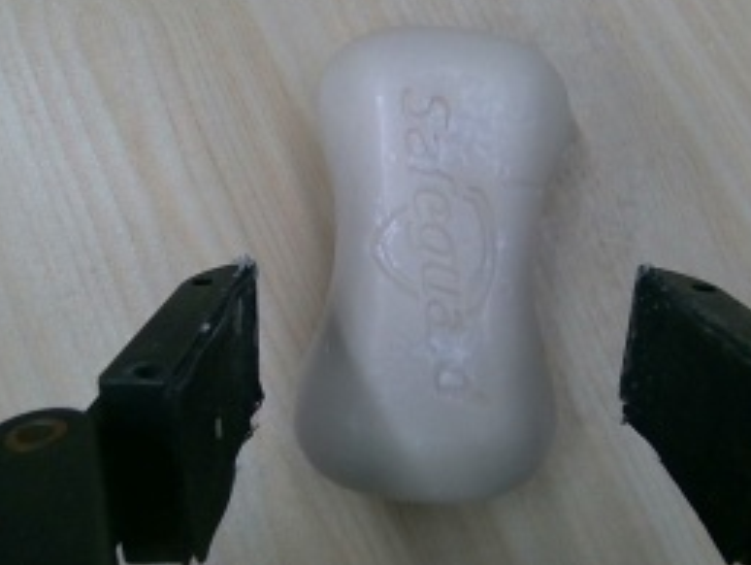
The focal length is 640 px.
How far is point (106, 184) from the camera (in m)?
0.145
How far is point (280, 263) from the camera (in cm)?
14.6
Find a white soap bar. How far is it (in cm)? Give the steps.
Position in the image: (446, 123)
Edges: (420, 500), (450, 29)
Apparent span = √((450 − 420)² + (500 − 29)²) = 472 px
Real span ≈ 9.0 cm
Depth = focal length × real span ÷ apparent span = 640 × 9.0 ÷ 472 = 12.2 cm
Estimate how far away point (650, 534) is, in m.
0.146
